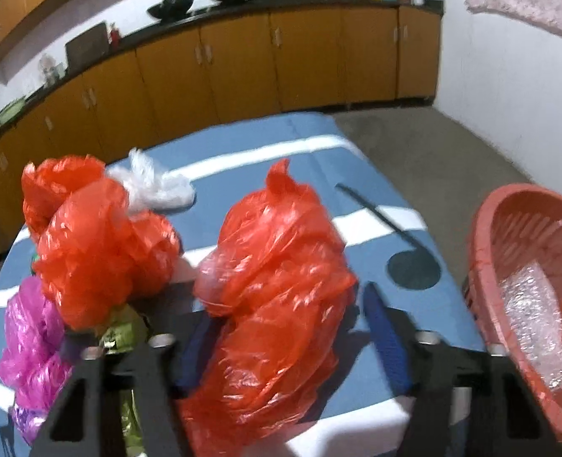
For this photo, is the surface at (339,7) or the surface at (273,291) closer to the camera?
surface at (273,291)
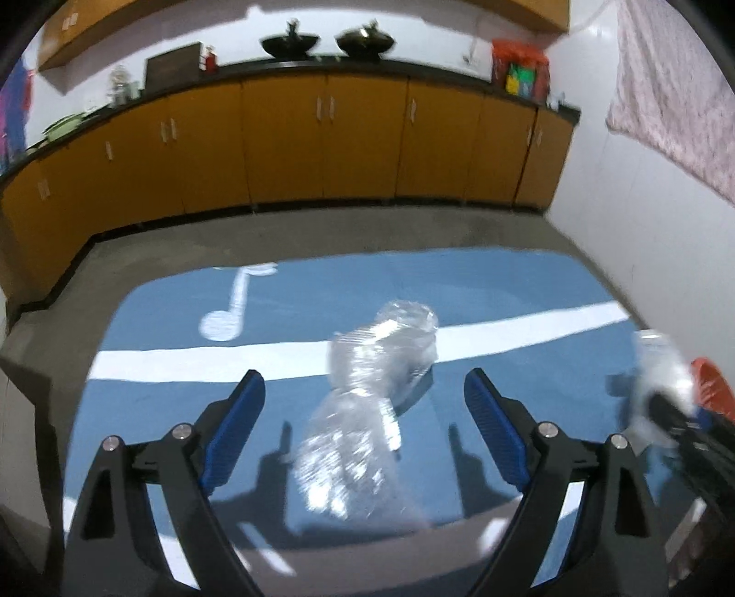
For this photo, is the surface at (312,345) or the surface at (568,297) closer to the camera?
surface at (312,345)
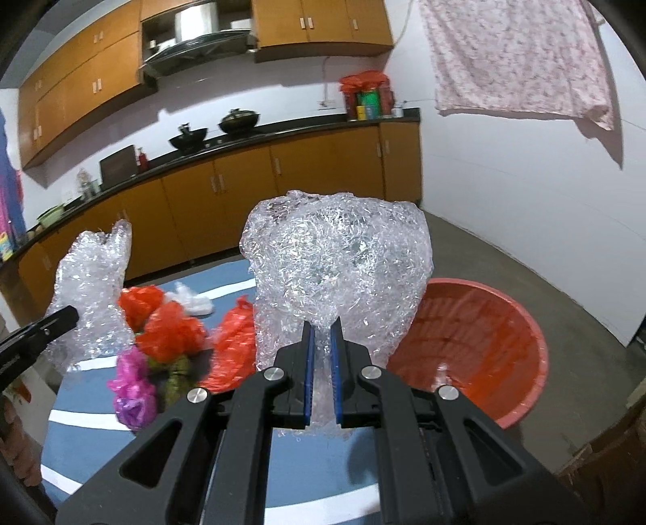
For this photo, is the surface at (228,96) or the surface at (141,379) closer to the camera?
surface at (141,379)
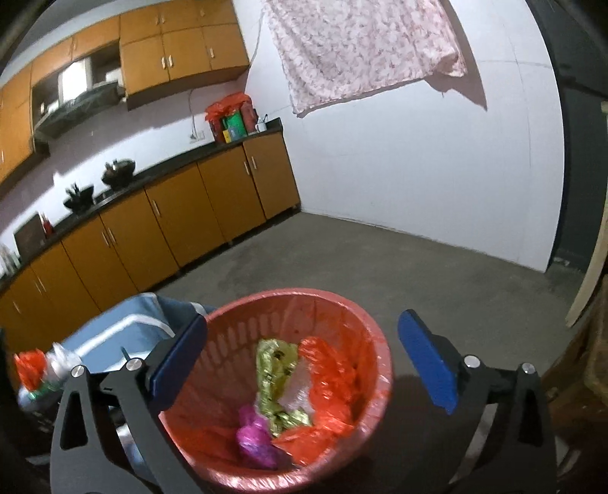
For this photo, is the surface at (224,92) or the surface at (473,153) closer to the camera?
surface at (473,153)
